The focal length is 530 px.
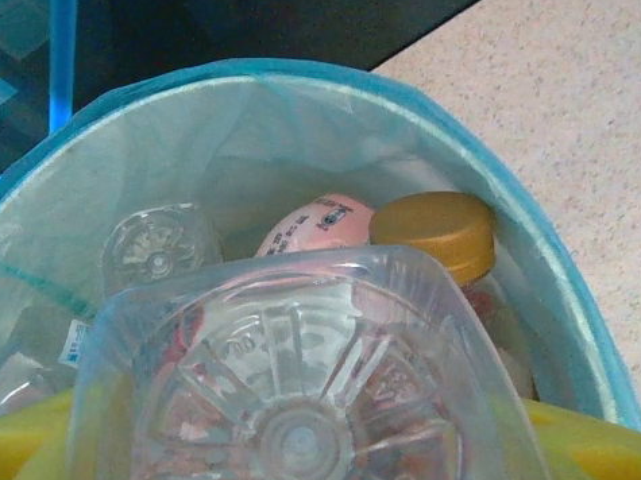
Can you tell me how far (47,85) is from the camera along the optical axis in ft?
1.309

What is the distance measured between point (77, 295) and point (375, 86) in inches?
7.13

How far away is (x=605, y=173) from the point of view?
435 millimetres

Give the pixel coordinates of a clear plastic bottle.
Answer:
[302,426]

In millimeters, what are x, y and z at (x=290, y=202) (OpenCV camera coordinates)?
(-15, -18, 254)

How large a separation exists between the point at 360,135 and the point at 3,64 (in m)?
0.315

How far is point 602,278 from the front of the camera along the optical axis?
0.412m

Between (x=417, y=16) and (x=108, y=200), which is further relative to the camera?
(x=417, y=16)

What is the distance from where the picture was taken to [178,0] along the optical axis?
38.9 cm

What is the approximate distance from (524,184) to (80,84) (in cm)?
37.8

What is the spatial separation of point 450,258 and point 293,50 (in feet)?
1.226

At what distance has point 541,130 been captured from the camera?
464 millimetres

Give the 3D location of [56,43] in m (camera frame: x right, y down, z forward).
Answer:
(-0.195, -0.145, 0.373)

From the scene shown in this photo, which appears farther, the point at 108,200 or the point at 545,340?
the point at 108,200

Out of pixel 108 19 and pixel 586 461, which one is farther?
pixel 108 19

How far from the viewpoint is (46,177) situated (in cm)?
22.7

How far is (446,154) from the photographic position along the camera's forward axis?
6.51 inches

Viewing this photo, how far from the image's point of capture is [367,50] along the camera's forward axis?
1.706 ft
